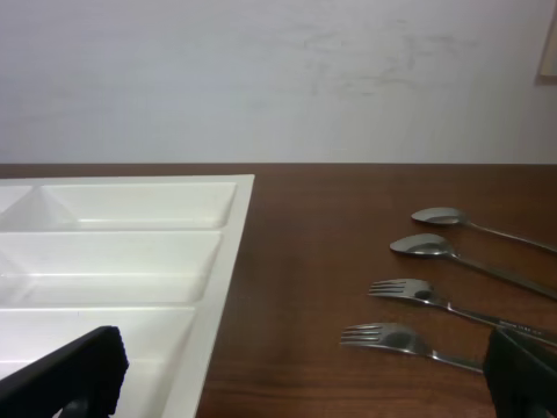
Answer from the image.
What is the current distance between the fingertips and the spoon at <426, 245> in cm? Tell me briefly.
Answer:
I estimate 33.6 cm.
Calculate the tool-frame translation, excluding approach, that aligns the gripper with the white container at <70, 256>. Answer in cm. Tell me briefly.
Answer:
You'd move 23.6 cm left and 13.1 cm down.
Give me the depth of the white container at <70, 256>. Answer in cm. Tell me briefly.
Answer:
I'd say 38.0 cm.
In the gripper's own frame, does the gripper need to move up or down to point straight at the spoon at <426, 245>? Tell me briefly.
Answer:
Shift down.
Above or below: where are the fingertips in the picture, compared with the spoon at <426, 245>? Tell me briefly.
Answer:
The fingertips appear below the spoon at <426, 245> in the picture.
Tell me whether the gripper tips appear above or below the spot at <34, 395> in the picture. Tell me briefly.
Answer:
In the picture, the gripper tips are above the spot at <34, 395>.
